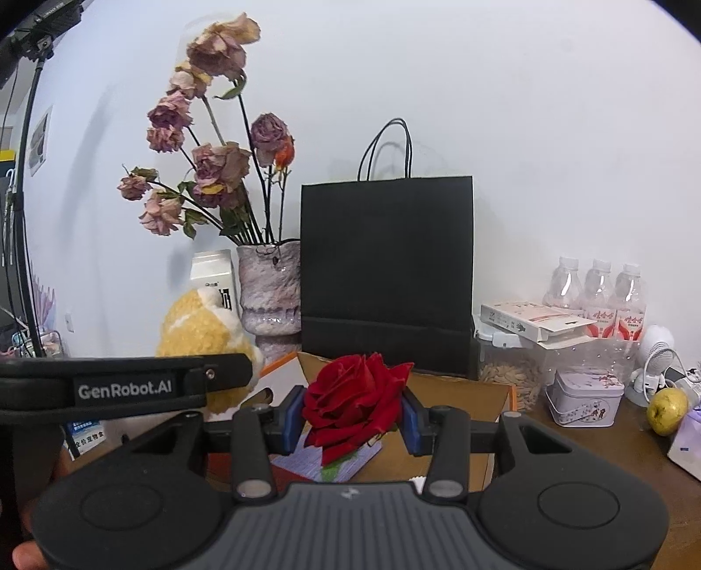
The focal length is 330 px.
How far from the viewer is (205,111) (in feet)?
1.909

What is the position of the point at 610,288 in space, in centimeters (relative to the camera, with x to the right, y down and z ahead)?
(42.2, -4.5, 40.6)

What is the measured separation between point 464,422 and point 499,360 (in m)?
0.373

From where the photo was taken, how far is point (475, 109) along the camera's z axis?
42.2cm

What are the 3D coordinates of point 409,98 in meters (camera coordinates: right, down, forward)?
(0.097, -0.365, 0.452)

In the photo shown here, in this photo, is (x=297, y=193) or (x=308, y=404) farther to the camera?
(x=297, y=193)

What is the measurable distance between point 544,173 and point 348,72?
0.383m

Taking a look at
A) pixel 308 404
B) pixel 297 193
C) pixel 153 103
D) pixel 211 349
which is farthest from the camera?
pixel 153 103

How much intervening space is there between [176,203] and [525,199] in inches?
21.38

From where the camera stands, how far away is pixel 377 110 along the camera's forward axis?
47.7 centimetres

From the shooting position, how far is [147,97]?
2.084ft

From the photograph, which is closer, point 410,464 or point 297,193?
point 410,464

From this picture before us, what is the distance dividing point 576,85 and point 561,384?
1.603ft

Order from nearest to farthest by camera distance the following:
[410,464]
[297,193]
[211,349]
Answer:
[211,349] < [410,464] < [297,193]

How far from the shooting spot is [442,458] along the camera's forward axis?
67mm

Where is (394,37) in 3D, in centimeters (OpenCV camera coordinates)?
(7.7, -50.0, 42.0)

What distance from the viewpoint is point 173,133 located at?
416 millimetres

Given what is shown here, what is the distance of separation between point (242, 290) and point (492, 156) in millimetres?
459

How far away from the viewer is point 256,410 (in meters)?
0.096

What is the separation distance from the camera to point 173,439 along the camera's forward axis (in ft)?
0.252

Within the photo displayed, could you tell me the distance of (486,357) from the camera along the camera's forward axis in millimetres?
421

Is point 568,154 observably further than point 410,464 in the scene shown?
Yes

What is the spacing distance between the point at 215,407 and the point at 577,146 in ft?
1.916
